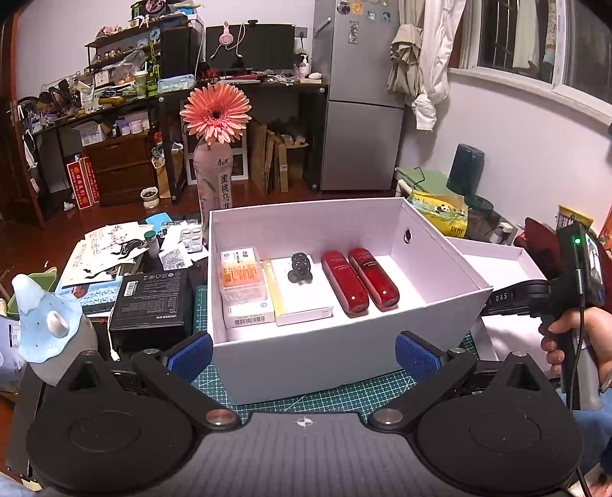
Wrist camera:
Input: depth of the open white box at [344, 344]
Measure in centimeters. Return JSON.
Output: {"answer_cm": 23.1}
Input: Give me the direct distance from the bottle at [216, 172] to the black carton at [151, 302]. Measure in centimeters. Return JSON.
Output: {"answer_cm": 21.0}
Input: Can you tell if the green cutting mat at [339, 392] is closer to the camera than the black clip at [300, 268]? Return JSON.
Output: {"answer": true}
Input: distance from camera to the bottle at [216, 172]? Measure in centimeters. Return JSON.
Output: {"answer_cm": 39.4}
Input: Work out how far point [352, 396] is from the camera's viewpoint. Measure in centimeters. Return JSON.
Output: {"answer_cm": 27.7}
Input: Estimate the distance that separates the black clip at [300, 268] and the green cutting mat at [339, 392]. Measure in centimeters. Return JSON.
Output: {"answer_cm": 16.4}
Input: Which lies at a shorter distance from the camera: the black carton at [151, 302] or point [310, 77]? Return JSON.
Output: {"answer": "black carton at [151, 302]"}
